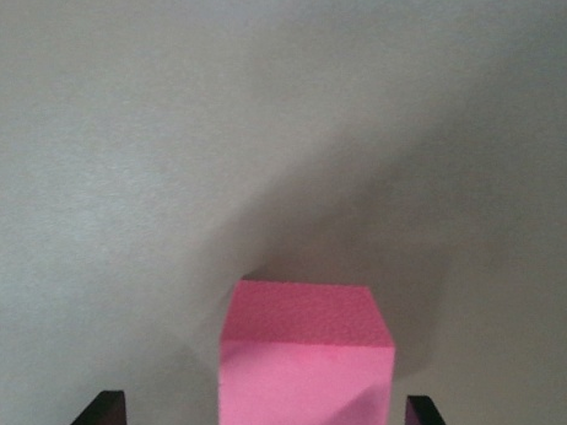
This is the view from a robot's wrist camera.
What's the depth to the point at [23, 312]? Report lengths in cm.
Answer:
Around 22.4 centimetres
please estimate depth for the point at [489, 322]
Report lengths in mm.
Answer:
Around 221 millimetres
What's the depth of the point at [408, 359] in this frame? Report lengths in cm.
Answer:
Around 22.6 centimetres
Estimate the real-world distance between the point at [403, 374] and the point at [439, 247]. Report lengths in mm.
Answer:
Around 66 millimetres
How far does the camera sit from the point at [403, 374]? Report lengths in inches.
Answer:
Around 9.0 inches
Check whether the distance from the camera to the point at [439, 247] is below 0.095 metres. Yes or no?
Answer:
No
